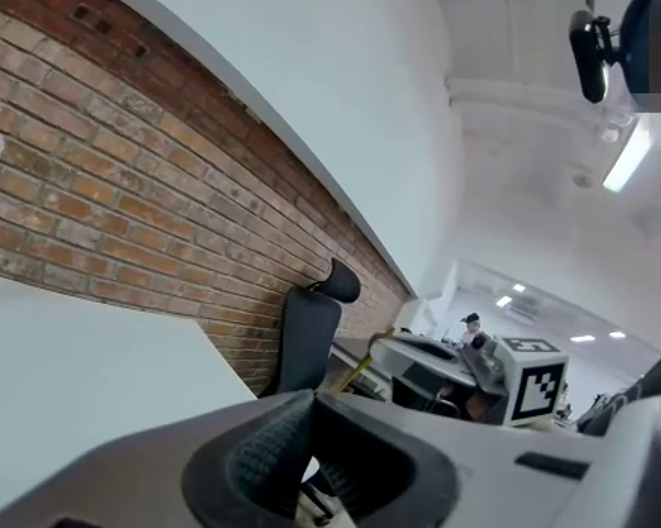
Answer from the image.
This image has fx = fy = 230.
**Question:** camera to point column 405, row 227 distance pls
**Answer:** 159.8cm or so.

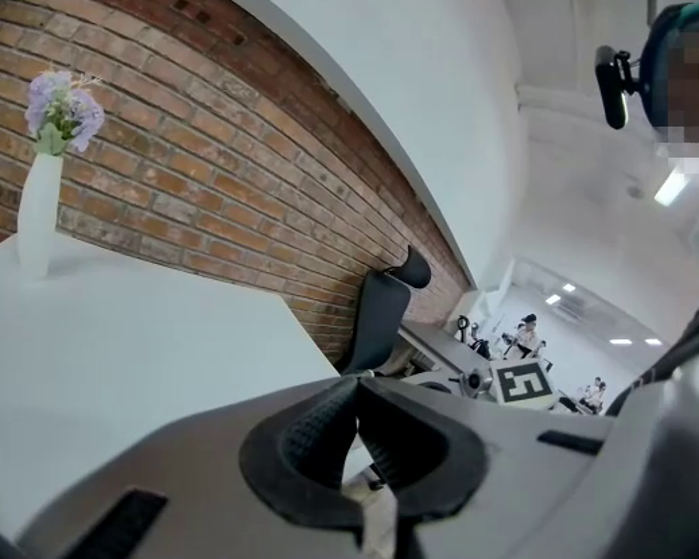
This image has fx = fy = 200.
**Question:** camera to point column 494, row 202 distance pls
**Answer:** 149.7cm or so.

